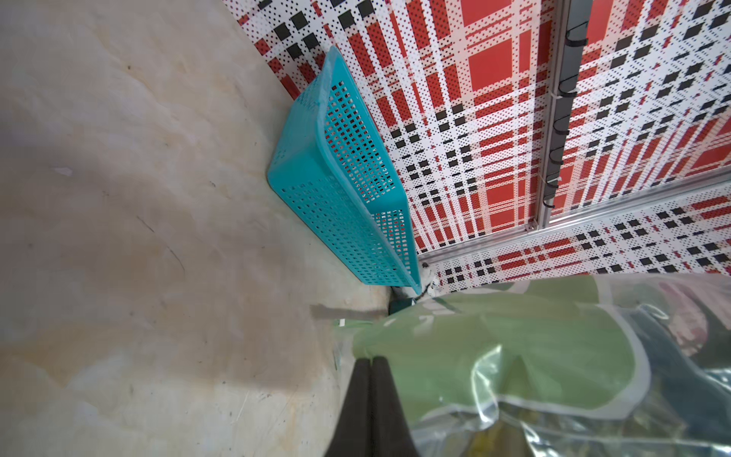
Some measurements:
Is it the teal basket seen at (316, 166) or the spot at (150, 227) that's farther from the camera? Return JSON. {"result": "teal basket seen at (316, 166)"}
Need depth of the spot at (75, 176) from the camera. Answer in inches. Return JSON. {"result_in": 6.1}
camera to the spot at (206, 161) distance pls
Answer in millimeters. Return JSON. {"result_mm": 247}
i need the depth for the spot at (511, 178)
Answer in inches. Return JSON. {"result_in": 27.1}
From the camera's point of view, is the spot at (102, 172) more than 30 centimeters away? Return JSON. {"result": false}
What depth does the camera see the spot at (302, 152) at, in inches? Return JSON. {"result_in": 10.8}
